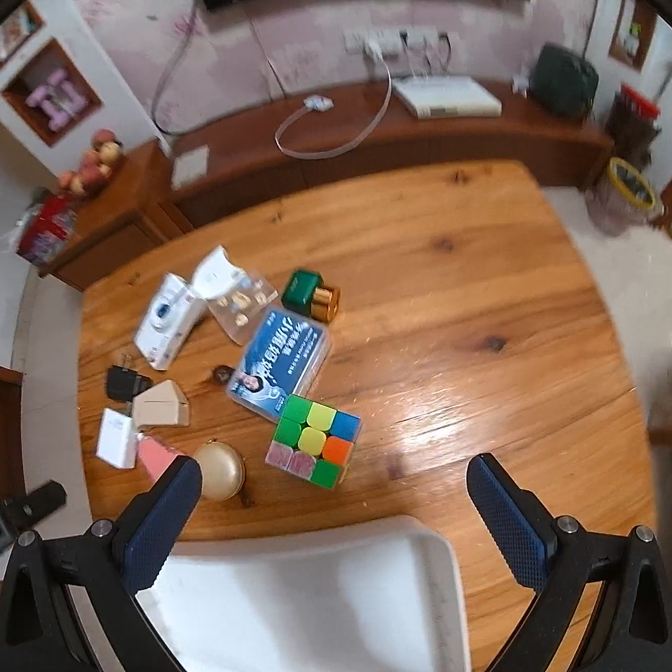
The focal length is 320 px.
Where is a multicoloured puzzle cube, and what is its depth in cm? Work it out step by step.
Pixel: (314, 437)
Edge pixels: (276, 428), (350, 455)
Size in the image = √((350 − 276)² + (455 − 428)²) = 79 px
Real size ≈ 5.5 cm
Depth = focal length × real size / size in the image = 320 × 5.5 / 79 = 22.3 cm
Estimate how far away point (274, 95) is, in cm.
83.1
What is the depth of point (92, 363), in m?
0.32
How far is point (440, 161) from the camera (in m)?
0.85
